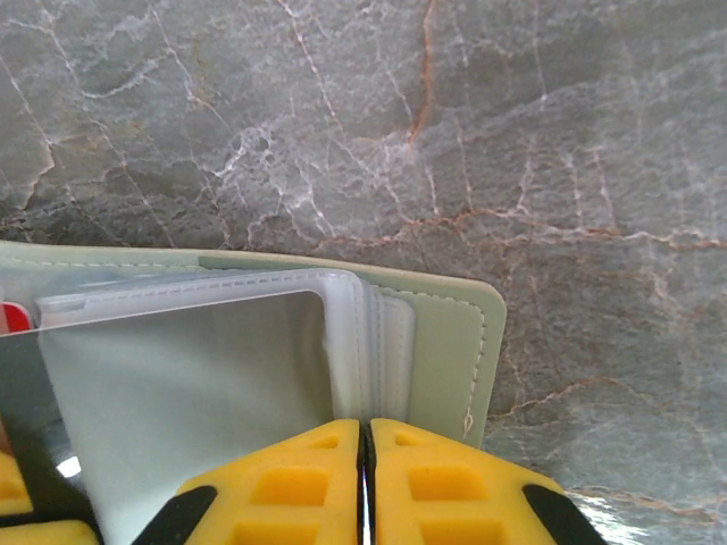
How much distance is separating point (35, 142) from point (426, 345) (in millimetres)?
91

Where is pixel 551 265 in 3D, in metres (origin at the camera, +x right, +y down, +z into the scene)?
(0.031, -0.001, 0.075)

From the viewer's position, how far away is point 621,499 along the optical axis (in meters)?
0.088

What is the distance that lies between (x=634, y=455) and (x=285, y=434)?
2.70 inches

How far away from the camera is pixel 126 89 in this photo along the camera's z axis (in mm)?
83

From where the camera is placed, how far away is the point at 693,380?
7.6 cm

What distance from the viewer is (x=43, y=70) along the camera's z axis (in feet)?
0.281

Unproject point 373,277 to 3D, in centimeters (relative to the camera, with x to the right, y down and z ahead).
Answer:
(0.1, 0.2, 8.3)

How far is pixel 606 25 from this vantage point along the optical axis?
0.200 ft

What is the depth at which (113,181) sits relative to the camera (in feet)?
0.298

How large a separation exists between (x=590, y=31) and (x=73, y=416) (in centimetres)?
11.9

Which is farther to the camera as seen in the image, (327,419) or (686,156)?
(327,419)

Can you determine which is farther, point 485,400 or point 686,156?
point 485,400

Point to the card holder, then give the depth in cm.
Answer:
(452, 352), 8.3 cm

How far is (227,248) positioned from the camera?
90 millimetres

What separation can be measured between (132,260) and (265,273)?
3.2cm

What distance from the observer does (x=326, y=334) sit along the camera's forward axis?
3.22 inches
